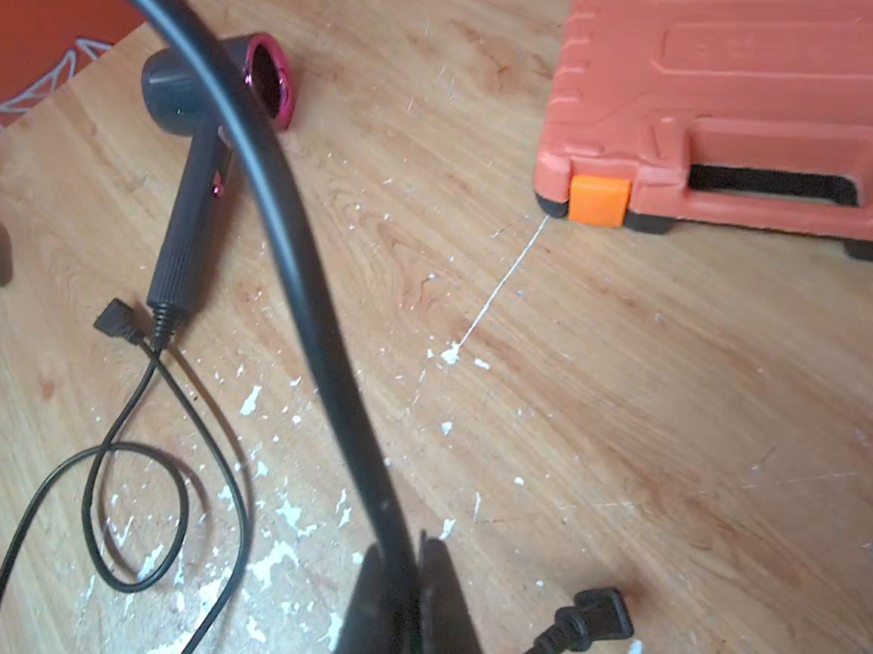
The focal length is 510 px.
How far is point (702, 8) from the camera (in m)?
0.343
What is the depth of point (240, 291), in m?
0.394
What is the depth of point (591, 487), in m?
0.277
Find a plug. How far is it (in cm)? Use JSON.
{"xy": [596, 620], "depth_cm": 23.9}
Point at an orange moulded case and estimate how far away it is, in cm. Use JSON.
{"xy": [857, 102], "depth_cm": 28.5}
